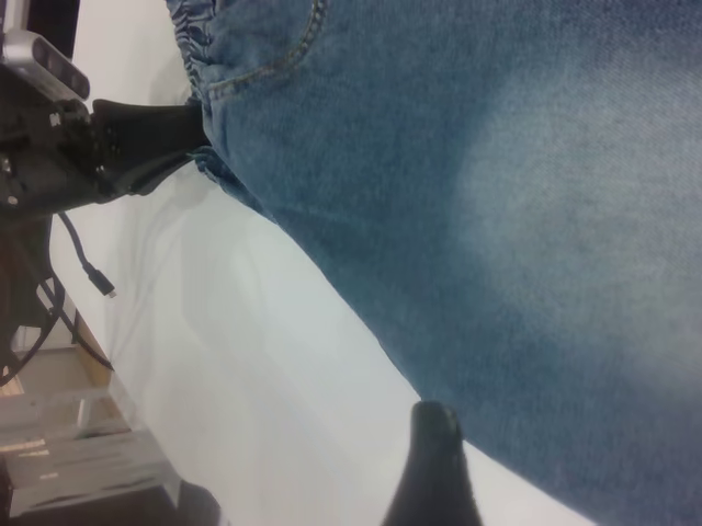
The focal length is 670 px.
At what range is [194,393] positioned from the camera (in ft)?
1.618

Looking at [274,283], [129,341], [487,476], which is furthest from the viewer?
[129,341]

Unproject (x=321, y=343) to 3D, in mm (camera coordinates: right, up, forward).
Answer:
(-13, -41, 368)

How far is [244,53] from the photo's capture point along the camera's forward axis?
0.328 meters

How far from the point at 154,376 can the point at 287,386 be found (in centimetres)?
19.7

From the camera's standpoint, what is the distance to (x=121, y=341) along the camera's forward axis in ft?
1.973

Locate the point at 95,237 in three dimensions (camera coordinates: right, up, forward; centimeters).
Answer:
(-23.8, 3.1, 64.0)

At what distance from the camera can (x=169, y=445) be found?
1.747ft

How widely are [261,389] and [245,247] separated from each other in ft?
0.299

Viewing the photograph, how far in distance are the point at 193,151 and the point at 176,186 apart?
141 mm

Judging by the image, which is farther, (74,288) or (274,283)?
(74,288)

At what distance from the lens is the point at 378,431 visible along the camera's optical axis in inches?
13.14

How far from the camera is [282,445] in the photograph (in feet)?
1.318

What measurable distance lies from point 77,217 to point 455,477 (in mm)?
656

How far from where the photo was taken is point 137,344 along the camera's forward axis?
57.2cm

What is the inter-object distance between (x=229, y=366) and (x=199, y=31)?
0.708 feet

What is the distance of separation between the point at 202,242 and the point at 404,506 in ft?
1.322

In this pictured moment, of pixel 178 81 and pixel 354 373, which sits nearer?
pixel 354 373

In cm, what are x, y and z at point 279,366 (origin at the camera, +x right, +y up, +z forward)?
(-4.0, -5.9, 40.2)

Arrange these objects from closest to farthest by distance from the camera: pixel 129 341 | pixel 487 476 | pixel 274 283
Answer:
pixel 487 476
pixel 274 283
pixel 129 341

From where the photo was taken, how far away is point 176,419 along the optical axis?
520mm

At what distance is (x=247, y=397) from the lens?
17.02 inches

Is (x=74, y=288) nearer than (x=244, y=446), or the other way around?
(x=244, y=446)
